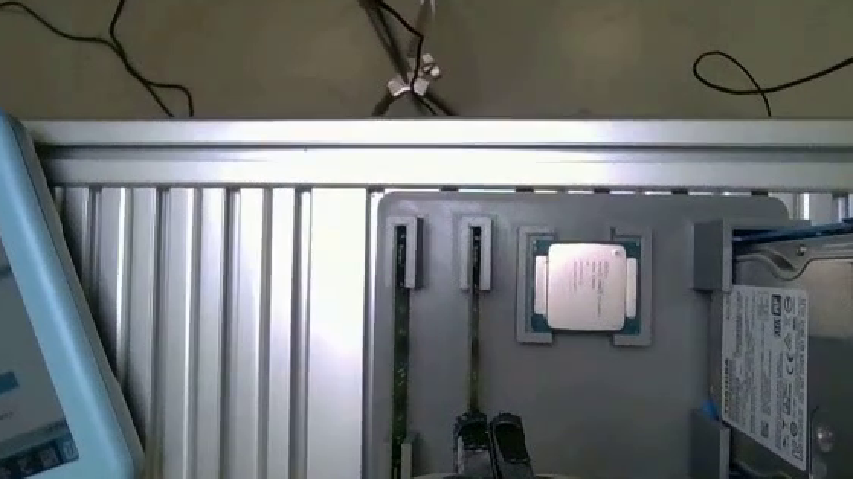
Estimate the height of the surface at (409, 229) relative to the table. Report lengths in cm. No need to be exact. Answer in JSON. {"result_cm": 3}
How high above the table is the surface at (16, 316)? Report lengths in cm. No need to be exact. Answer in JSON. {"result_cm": 4}
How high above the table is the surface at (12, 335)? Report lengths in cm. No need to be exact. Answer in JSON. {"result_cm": 4}
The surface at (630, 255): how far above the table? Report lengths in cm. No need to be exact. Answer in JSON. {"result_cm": 2}
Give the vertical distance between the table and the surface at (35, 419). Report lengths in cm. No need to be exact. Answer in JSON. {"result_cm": 3}
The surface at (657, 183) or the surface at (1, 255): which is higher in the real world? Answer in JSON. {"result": "surface at (1, 255)"}
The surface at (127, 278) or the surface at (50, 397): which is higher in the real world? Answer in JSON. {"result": "surface at (50, 397)"}
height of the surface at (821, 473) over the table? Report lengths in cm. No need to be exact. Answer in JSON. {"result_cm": 11}
